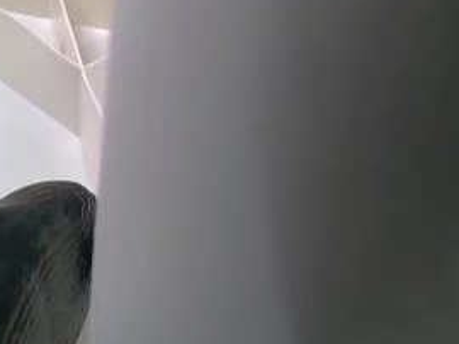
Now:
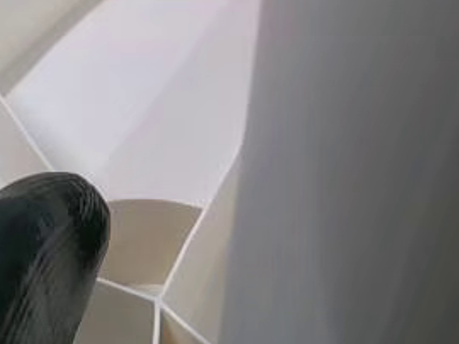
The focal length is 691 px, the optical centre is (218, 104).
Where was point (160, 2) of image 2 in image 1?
hidden
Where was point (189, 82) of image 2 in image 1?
hidden
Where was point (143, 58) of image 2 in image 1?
hidden
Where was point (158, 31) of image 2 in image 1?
hidden
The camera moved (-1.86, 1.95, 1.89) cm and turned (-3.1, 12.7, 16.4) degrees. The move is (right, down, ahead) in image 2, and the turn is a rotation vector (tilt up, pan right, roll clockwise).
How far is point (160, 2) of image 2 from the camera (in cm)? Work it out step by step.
Same point in image 1: hidden, so can't triangulate
Depth by eye: about 31.1 cm
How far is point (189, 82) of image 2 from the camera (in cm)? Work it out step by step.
Same point in image 1: hidden, so can't triangulate
Depth by eye: about 26.6 cm
